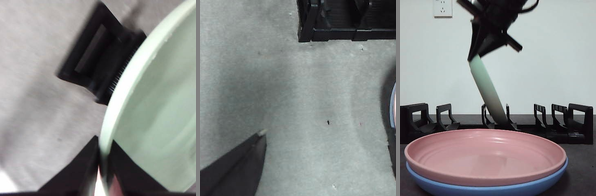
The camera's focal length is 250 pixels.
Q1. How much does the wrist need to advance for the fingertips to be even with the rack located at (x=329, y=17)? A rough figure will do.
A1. 26 centimetres

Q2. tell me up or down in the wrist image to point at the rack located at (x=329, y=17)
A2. Up

